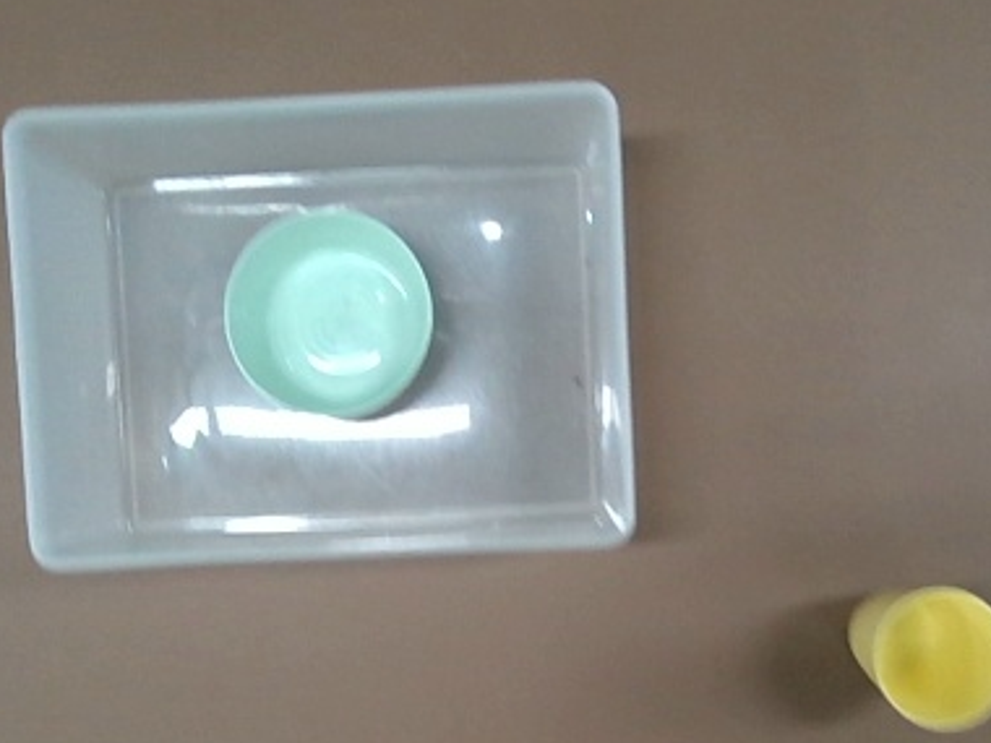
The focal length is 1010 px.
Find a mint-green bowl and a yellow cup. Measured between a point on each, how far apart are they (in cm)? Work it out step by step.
Mint-green bowl: at (329, 293), depth: about 62.4 cm
Yellow cup: at (932, 645), depth: about 62.3 cm
Gap in the image plane: about 43.1 cm
Depth gap = 62.4 - 62.3 = 0.1 cm
Straight-line distance = sqrt(gap in the image plane^2 + depth gap^2) = sqrt(43.1^2 + 0.1^2) = 43.1 cm
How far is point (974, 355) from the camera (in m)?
0.627
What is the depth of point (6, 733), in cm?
63.6
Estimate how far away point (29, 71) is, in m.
0.619
